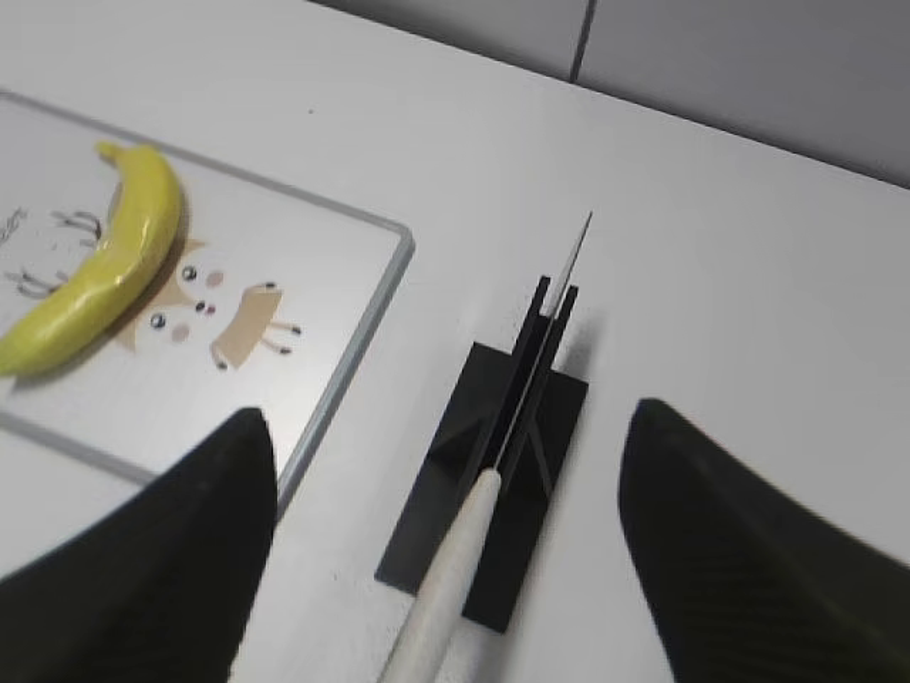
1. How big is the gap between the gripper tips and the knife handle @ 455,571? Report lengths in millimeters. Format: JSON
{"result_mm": 158}
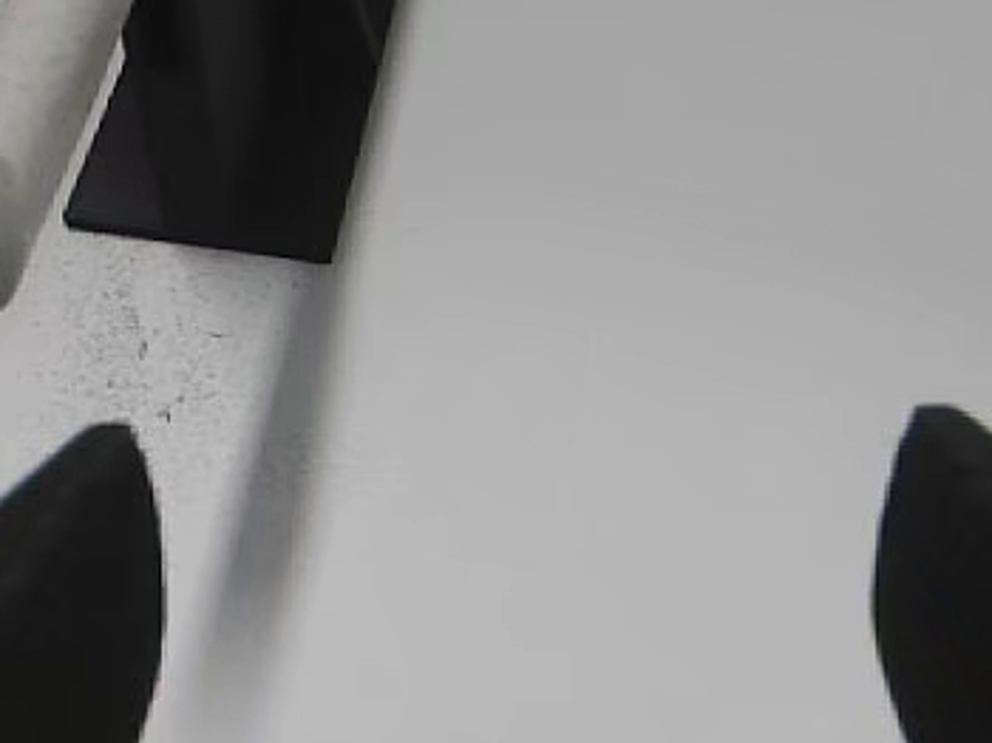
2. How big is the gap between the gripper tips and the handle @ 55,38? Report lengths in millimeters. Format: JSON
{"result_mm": 173}
